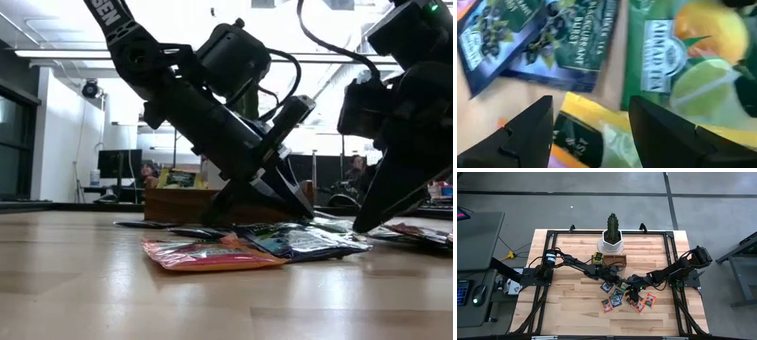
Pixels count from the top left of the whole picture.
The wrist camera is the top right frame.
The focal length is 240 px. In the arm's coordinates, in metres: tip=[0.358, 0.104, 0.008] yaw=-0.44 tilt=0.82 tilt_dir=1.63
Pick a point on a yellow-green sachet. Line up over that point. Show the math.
Yellow-green sachet: at (601, 146)
Going straight down, the gripper lands at: (602, 107)
Gap right in the picture ≈ -0.001 m
Gap up in the picture ≈ -0.018 m
Picture right, in the arm's axes = (cos(yaw), sin(yaw)) = (cos(-0.44), sin(-0.44)) = (0.905, -0.426)
Picture up, in the arm's axes = (-sin(yaw), cos(yaw)) = (0.426, 0.905)
Move = gap right × picture right + gap up × picture up = -0.001 × (0.905, -0.426) + (-0.018) × (0.426, 0.905) = (-0.009, -0.016) m
Target = tip + move = (0.358, 0.104) + (-0.009, -0.016) = (0.349, 0.088) m
Length of the move = √((-0.009)² + (-0.016)²) = 0.018 m
Lined up to begin with (within 0.02 m)? 0.018 < 0.02, so yes
